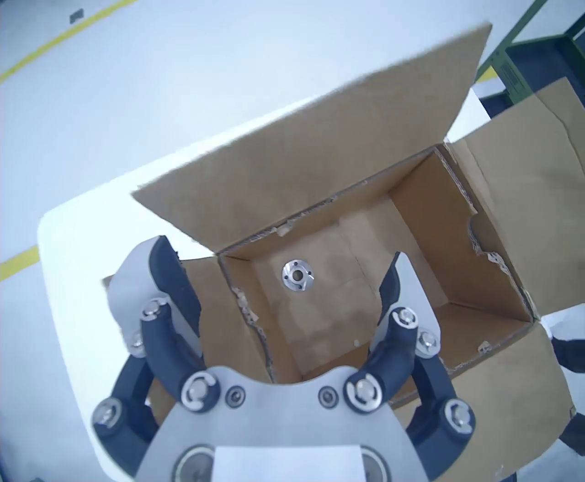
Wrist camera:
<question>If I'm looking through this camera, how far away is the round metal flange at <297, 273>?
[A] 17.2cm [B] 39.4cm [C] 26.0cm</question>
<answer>[B]</answer>
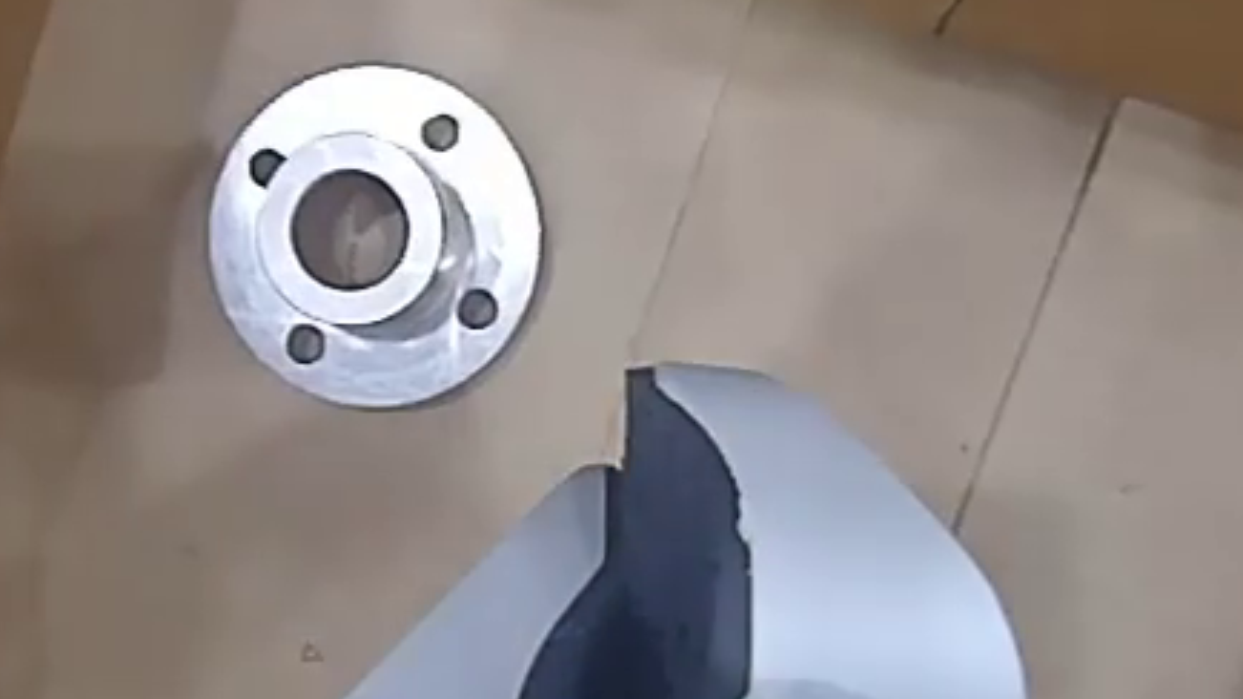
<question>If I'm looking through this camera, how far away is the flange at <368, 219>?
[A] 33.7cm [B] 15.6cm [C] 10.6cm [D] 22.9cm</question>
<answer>[D]</answer>
